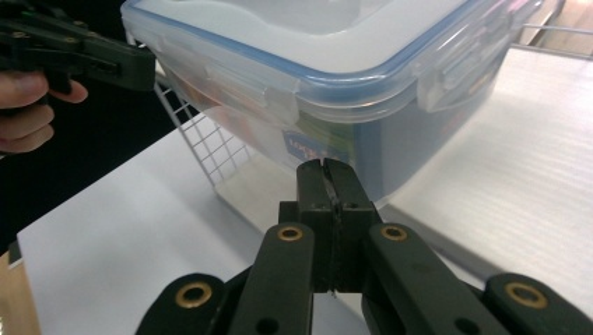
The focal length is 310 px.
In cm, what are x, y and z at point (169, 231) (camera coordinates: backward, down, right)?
(-40.5, 8.5, -16.8)

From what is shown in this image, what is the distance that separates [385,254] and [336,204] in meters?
0.022

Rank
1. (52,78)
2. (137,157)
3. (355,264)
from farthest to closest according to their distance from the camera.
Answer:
(137,157) → (52,78) → (355,264)

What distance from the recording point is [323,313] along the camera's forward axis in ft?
0.971

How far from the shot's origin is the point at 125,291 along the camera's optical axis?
35.7 cm

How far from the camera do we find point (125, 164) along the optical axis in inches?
20.73

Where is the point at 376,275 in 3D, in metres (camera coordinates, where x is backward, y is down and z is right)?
(-0.068, 0.024, 0.018)

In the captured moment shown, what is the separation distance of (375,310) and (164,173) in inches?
18.77

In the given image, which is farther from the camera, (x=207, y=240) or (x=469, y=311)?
(x=207, y=240)

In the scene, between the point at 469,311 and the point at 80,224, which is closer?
the point at 469,311

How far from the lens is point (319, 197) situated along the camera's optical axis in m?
0.083

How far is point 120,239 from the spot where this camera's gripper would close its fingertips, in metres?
0.399

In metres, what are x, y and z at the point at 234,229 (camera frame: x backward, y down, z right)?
(-0.386, 0.079, -0.078)

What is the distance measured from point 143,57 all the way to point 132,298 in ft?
0.902

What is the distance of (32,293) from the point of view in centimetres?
38.3

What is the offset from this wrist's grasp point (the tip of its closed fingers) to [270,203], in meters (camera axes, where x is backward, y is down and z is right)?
(-0.271, 0.039, -0.041)

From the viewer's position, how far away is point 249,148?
0.481 meters

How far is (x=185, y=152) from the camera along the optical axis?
1.680 feet

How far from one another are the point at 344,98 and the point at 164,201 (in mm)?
423

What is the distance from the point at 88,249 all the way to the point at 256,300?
0.465 metres

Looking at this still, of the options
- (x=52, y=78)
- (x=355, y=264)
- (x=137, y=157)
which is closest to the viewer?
(x=355, y=264)

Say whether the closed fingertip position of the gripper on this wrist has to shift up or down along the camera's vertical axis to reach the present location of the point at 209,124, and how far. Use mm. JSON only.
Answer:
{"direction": "up", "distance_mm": 83}

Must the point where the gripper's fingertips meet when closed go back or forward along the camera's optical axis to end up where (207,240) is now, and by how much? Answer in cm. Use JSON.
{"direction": "forward", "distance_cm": 27.0}

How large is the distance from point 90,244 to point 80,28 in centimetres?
31.9

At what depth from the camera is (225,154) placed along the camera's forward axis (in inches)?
19.13

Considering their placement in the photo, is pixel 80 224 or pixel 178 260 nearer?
pixel 178 260

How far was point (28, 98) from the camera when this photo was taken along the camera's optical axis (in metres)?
0.199
